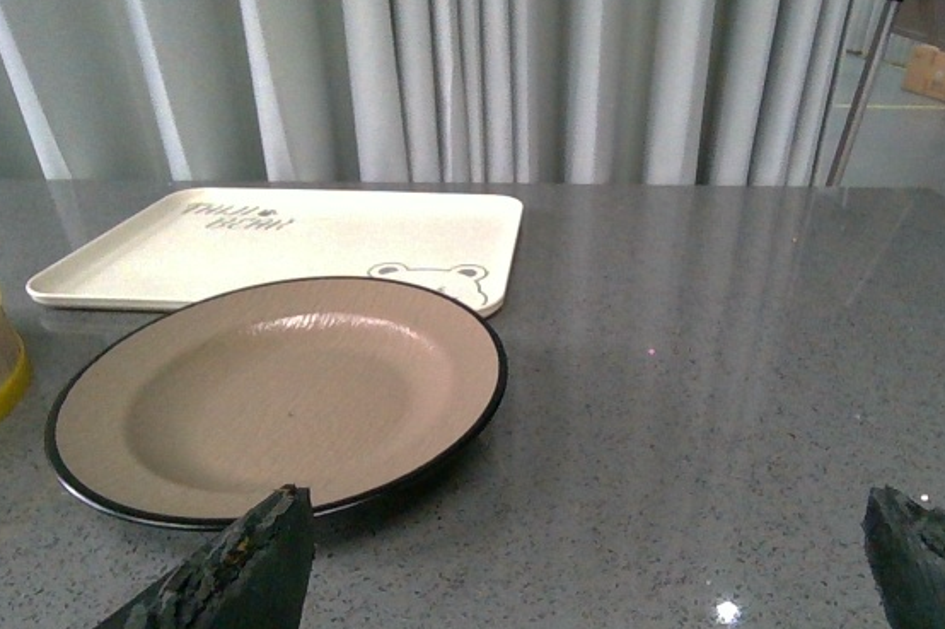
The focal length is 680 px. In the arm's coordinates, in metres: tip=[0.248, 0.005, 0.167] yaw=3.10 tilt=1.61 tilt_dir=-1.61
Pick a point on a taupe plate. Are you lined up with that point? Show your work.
Taupe plate: at (265, 387)
Spot straight below the gripper: below the image
Offset right in the image ≈ -0.160 m
Offset up in the image ≈ 0.256 m
Image right, in the arm's axes = (cos(yaw), sin(yaw)) = (cos(3.10), sin(3.10)) = (-0.999, 0.042)
Image up, in the arm's axes = (-sin(yaw), cos(yaw)) = (-0.042, -0.999)
Move = offset right * image right + offset up * image up = -0.160 * (-0.999, 0.042) + 0.256 * (-0.042, -0.999) = (0.149, -0.262) m
New position = tip + move = (0.248, 0.005) + (0.149, -0.262) = (0.397, -0.257) m
Distance to move = sqrt(0.149^2 + (-0.262)^2) = 0.301 m
Lined up (within 0.02 m)? 0.301 >= 0.02, so no
